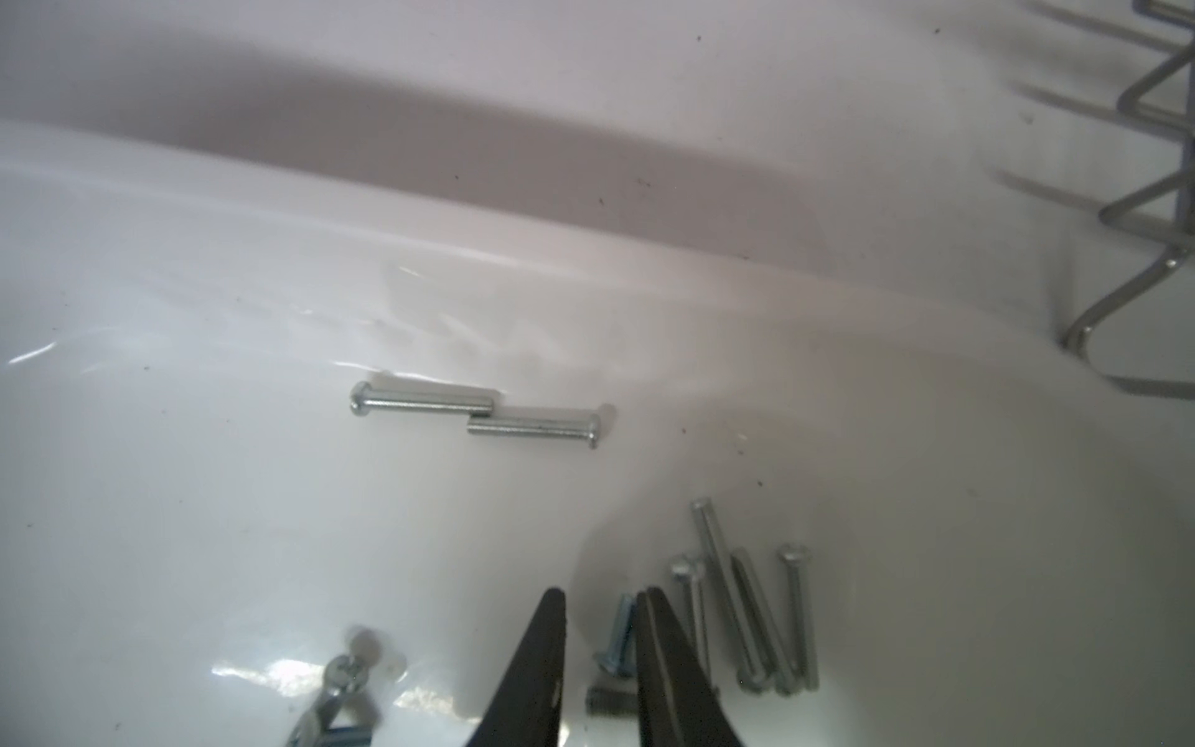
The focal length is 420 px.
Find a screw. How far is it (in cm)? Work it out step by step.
Location: (367, 398)
Edges: (350, 397), (489, 414)
Span in pixels = √((489 - 350)² + (414 - 397)²) = 140 px
True span ≈ 3.4 cm
Distance = focal length × true span / span in pixels = 420 × 3.4 / 140 = 10.2 cm
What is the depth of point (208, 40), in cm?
11.1
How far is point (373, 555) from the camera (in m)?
0.102
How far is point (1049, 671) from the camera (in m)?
0.113
